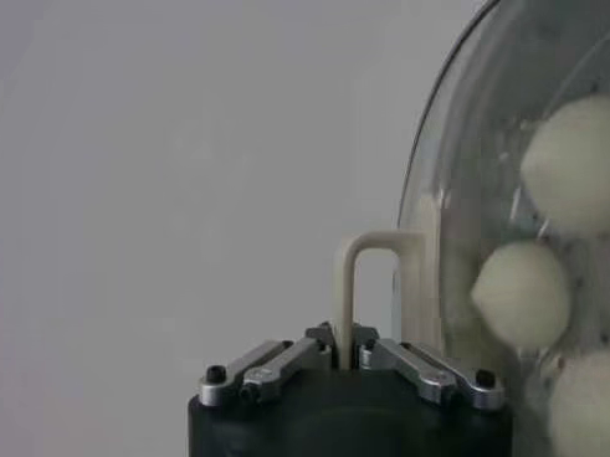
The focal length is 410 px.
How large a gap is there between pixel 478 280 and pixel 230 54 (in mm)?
419

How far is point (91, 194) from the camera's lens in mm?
545

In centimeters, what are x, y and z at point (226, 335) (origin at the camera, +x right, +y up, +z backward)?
(-10.3, -14.2, -54.3)

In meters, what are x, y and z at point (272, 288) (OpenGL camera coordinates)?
(-0.042, -0.080, -0.544)

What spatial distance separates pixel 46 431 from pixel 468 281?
0.567 meters

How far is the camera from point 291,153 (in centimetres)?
54.0

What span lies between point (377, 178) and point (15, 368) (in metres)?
0.532

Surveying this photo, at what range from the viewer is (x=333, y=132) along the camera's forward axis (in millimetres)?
534

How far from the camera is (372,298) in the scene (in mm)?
543

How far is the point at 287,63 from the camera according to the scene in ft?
1.730

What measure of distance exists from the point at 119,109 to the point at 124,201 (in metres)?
0.119

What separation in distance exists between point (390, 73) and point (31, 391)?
24.56 inches

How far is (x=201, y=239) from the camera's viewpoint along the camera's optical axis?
54.6cm

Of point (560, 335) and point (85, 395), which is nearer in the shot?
point (560, 335)

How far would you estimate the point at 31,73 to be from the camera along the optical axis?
1.764 feet

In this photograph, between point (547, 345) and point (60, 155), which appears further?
point (60, 155)

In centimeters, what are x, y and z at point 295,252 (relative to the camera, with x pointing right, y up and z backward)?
(-1.3, -3.2, -54.3)

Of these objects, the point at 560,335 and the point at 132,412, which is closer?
the point at 560,335

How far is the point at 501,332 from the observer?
27.3 cm

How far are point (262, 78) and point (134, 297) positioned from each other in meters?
0.331

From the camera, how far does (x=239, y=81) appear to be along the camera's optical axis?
0.533m
